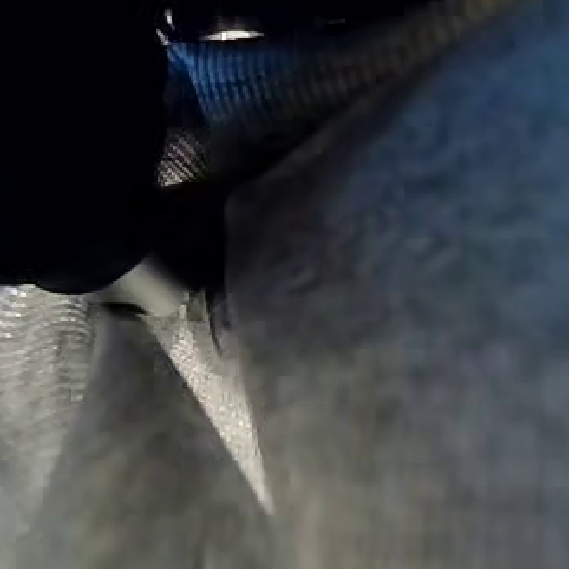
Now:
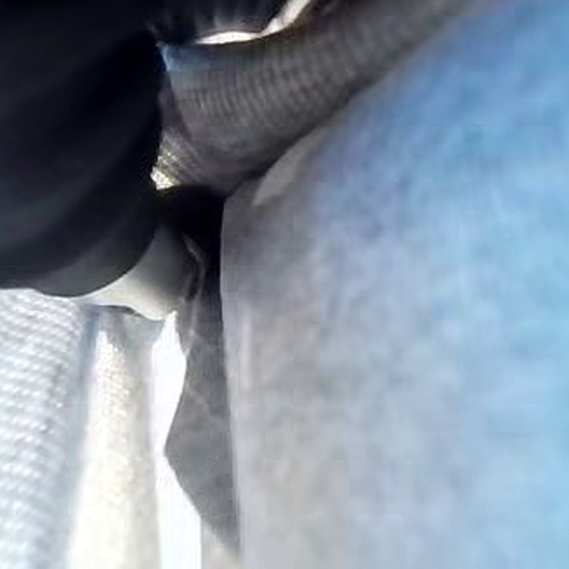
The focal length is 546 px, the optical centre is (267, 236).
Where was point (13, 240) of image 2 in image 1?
on the gripper
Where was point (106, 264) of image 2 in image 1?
on the gripper
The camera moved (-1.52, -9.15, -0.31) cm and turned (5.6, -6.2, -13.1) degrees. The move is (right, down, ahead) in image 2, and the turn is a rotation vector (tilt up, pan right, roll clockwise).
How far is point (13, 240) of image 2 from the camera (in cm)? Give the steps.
In image 1: it moves with the camera, so can't triangulate
Depth by eye ≈ 6.2 cm
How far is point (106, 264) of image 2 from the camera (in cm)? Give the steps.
In image 1: it moves with the camera, so can't triangulate
Depth by eye ≈ 7.5 cm
